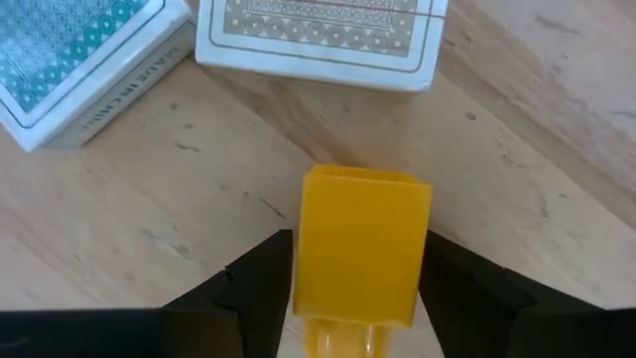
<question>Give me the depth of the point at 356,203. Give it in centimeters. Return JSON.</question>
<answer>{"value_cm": 8.0}</answer>
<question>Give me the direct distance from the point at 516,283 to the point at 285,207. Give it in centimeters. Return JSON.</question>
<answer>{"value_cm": 7.1}</answer>
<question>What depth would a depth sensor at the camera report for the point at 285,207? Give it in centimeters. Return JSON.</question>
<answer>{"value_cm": 11.2}</answer>
